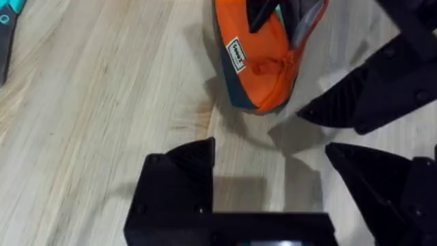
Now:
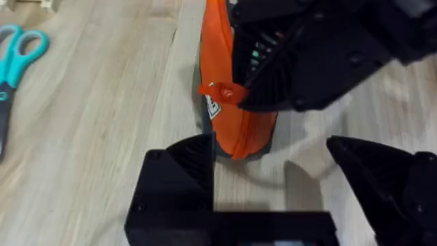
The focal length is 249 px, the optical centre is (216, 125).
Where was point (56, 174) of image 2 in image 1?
[57, 101]
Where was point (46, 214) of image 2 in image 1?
[46, 136]
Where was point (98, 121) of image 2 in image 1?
[101, 55]
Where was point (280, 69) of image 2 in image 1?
moved
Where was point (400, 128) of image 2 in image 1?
hidden
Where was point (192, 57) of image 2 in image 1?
[199, 1]
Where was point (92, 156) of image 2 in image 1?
[93, 88]
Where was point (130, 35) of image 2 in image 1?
out of view
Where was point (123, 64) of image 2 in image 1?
[129, 1]
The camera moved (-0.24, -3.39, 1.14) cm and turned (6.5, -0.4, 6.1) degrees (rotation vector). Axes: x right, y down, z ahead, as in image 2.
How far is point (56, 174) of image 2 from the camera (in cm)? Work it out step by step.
Match in image 1: (57, 101)
Lens distortion: small
Corrected for the turn = (57, 101) rotated by (-6.5, 0.4, -6.1) degrees = (59, 146)
Disparity in y = 146 - 174 = -28 px
Pixels from centre = 146 - 125 = 21 px
Depth = (focal length * move down - pixels from centre * move ahead) / disparity = (249 * (-3.39) - 21 * 1.14) / (-28) = (-844.11 - 23.94) / (-28) = -868.05 / (-28) = 31.0 cm
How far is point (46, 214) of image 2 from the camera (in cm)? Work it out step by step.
Match in image 1: (46, 136)
Lens distortion: small
Corrected for the turn = (46, 136) rotated by (-6.5, 0.4, -6.1) degrees = (50, 183)
Disparity in y = 183 - 214 = -31 px
Pixels from centre = 183 - 125 = 58 px
Depth = (focal length * move down - pixels from centre * move ahead) / disparity = (249 * (-3.39) - 58 * 1.14) / (-31) = (-844.11 - 66.12) / (-31) = -910.23 / (-31) = 29.4 cm
